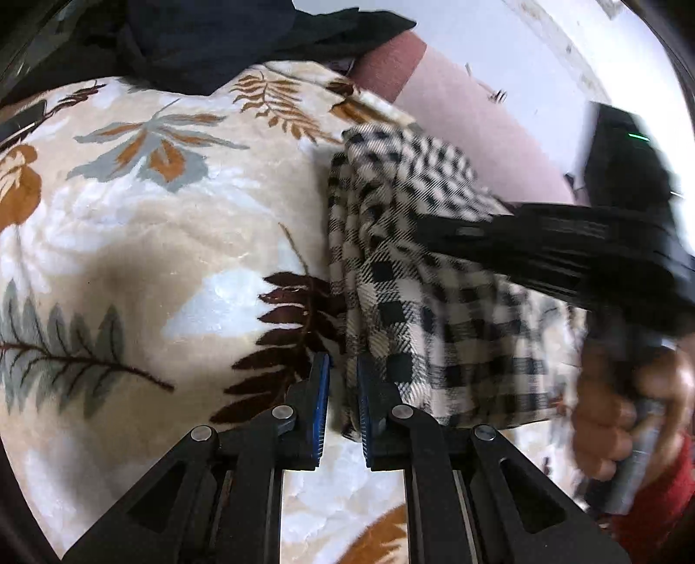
(1) What's the depth to the surface at (213, 189)?
[A] 12 inches
[B] 6 inches
Solution: [B] 6 inches
(2) Which would the camera see as farther away: the surface at (154, 140) or the surface at (153, 375)?
[A] the surface at (154, 140)
[B] the surface at (153, 375)
Solution: [A] the surface at (154, 140)
(3) how far between the surface at (154, 140) and the surface at (213, 189)
[A] 3 inches
[B] 2 inches
Solution: [A] 3 inches
(4) Is the surface at (185, 203) more than 7 inches from where the picture was taken?
[A] Yes
[B] No
Solution: [B] No
(5) Report the point-to-point distance between the surface at (212, 201) and the surface at (428, 118).
[A] 18 inches
[B] 53 inches
[C] 31 inches
Solution: [A] 18 inches
